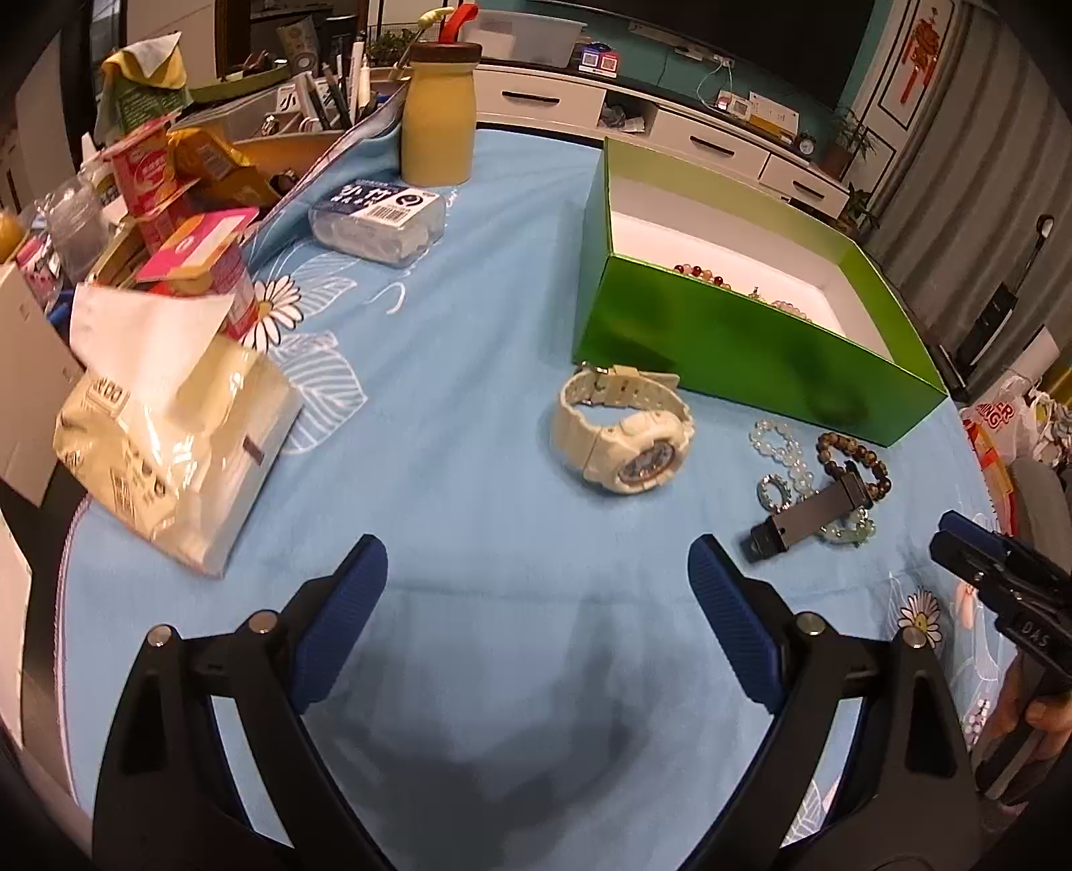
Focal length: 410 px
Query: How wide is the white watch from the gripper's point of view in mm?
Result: around 60 mm
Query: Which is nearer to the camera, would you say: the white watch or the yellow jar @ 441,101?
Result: the white watch
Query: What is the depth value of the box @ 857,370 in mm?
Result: around 189 mm
